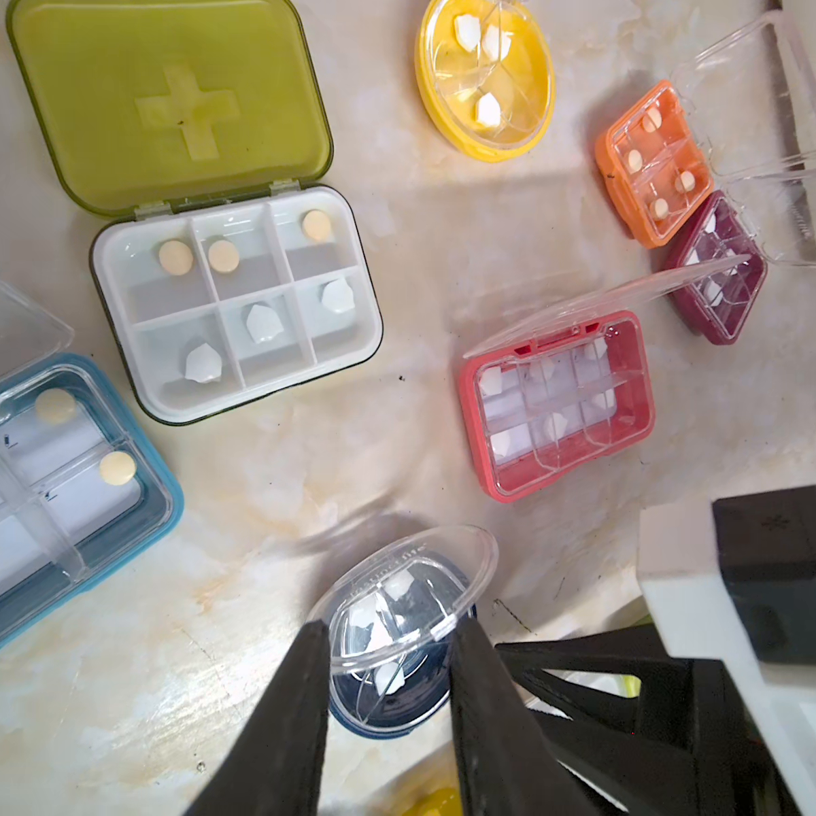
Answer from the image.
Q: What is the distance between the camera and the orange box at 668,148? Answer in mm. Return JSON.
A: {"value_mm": 259}
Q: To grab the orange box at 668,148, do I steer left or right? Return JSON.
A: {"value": "right"}
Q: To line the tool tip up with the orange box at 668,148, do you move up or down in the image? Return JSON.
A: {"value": "up"}
